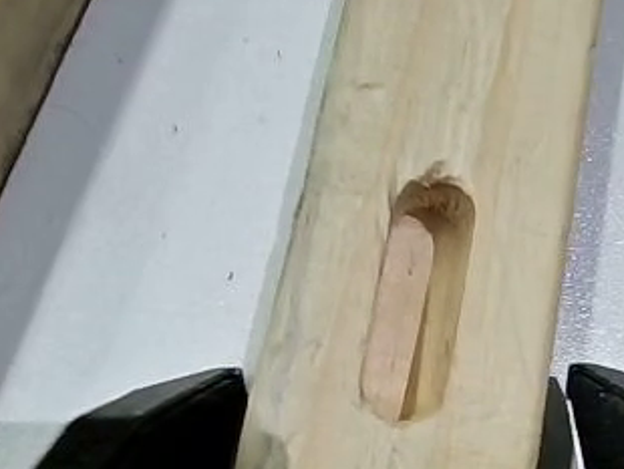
In camera coordinates, point x=137, y=198 has a depth of 0.120 m.
In camera coordinates, point x=123, y=107 has a depth of 0.128 m.
In camera coordinates, point x=162, y=69 has a depth of 0.130 m.
In camera coordinates, point x=25, y=351 has a depth of 0.111 m.
In camera coordinates, point x=502, y=151 has a depth of 0.092 m.
In camera coordinates, point x=588, y=35 has a depth of 0.098 m.
Point x=162, y=69 and point x=347, y=236 sit about 0.061 m from each other.
Seen from the camera, point x=347, y=236 lies at a depth of 0.090 m.
